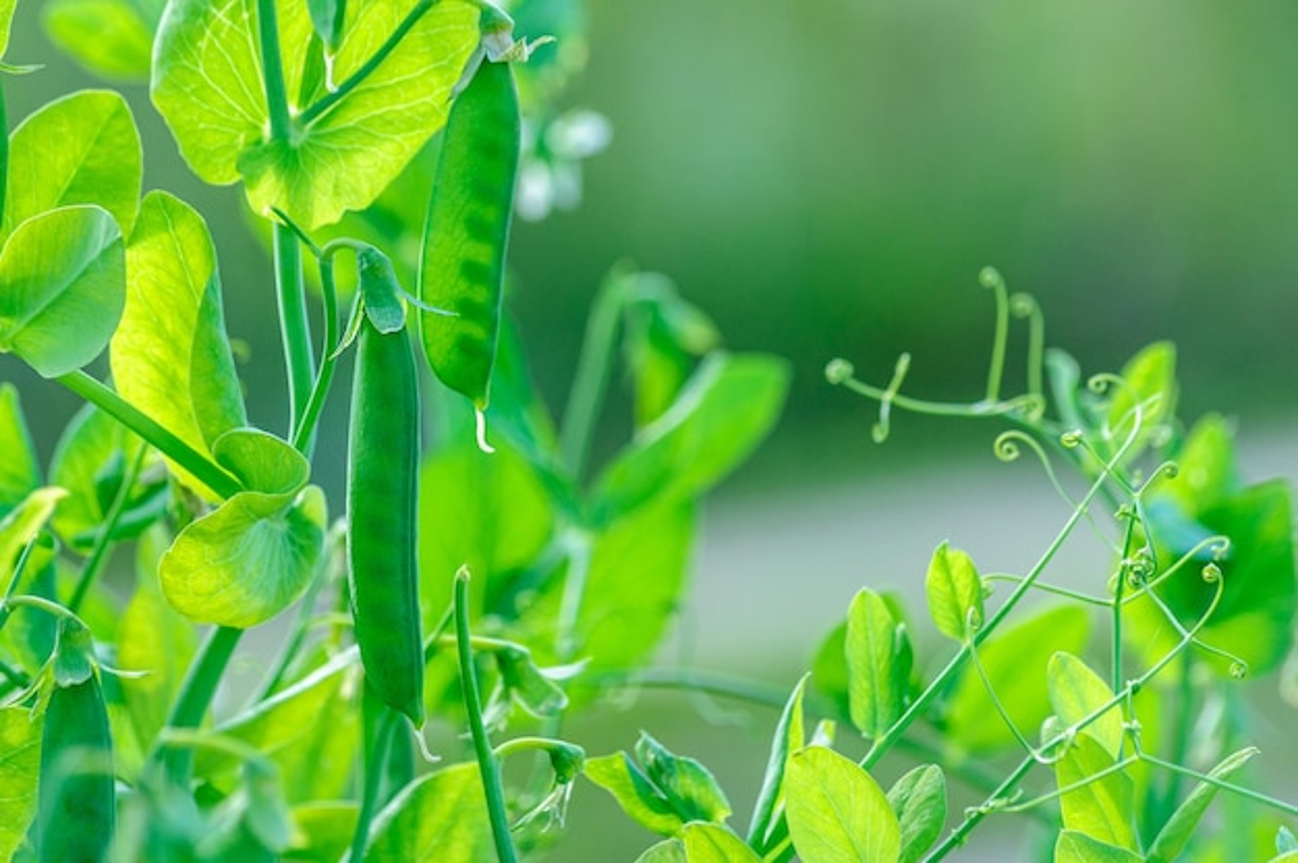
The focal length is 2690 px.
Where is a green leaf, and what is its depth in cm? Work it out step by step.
Position in the image: (177, 328)
Endpoints: (158, 191), (195, 486)
Size in pixels = sqrt((195 - 158)^2 + (486 - 191)^2) = 297 px
Real size ≈ 5.2 cm
Depth = focal length * real size / size in pixels = 2690 * 5.2 / 297 = 47.1 cm
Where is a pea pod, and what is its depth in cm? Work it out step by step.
Position in the image: (384, 517)
Endpoints: (368, 318), (392, 708)
Size in pixels = sqrt((392 - 368)^2 + (708 - 318)^2) = 391 px
Real size ≈ 6.5 cm
Depth = focal length * real size / size in pixels = 2690 * 6.5 / 391 = 44.7 cm
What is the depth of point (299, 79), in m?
0.474
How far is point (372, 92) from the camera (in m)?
0.465
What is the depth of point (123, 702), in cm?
52.9
